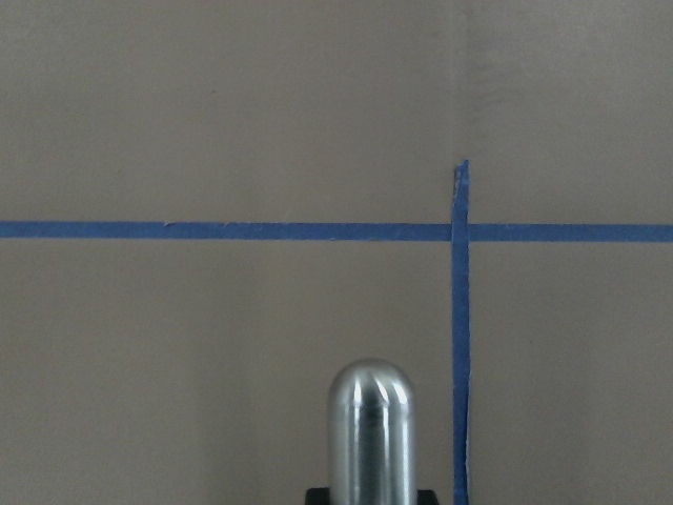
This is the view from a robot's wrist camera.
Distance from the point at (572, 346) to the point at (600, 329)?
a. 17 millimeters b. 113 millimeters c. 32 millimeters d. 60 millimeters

a

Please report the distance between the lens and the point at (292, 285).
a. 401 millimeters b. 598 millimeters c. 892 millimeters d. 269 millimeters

d

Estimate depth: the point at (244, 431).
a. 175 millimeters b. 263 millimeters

b

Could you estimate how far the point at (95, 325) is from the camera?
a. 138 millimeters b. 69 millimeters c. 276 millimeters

c

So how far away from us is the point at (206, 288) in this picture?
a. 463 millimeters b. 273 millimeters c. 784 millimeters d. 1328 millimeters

b

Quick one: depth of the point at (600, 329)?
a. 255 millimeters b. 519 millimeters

a

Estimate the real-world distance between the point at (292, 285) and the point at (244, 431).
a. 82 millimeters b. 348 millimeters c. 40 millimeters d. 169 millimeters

a

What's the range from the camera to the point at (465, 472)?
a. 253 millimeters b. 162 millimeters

a

